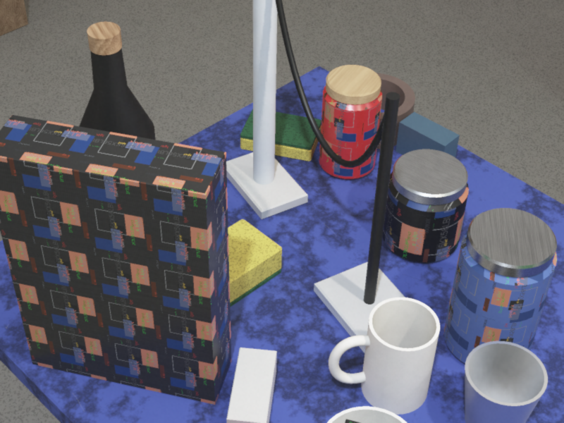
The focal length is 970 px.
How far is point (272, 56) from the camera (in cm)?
104.4
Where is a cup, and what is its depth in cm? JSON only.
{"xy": [503, 383], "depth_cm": 92.9}
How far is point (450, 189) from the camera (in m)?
1.027
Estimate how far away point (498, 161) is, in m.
2.235
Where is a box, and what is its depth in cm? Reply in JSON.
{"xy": [118, 255], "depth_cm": 82.9}
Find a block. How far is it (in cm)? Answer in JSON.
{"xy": [425, 136], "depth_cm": 118.7}
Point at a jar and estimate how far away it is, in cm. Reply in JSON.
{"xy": [425, 205], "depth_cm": 103.1}
